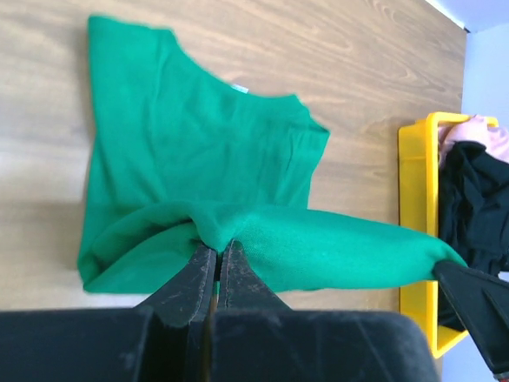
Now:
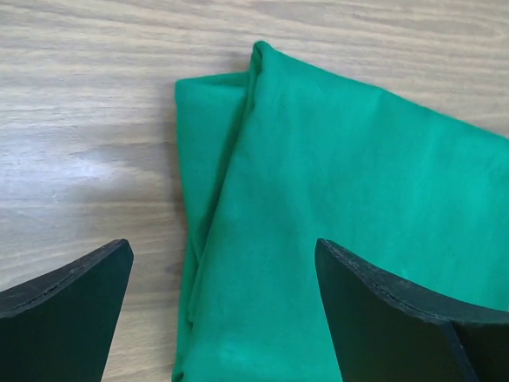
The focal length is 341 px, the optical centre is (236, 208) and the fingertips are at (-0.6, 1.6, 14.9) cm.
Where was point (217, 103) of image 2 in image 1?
[123, 35]
